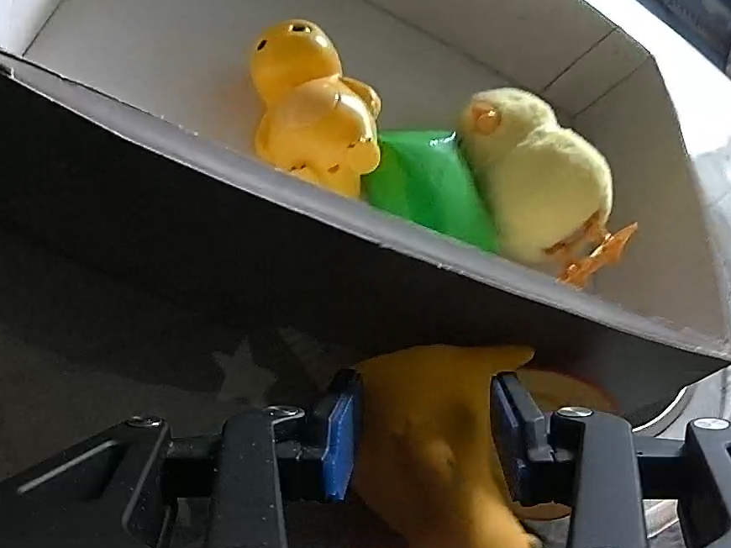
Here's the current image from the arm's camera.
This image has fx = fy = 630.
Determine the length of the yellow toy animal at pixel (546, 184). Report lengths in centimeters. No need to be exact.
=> Approximately 8 cm.
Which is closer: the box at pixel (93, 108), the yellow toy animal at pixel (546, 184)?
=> The box.
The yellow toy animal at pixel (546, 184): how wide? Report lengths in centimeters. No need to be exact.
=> Approximately 5 cm.
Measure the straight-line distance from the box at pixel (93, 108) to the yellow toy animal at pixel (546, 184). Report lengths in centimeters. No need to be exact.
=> Approximately 16 cm.
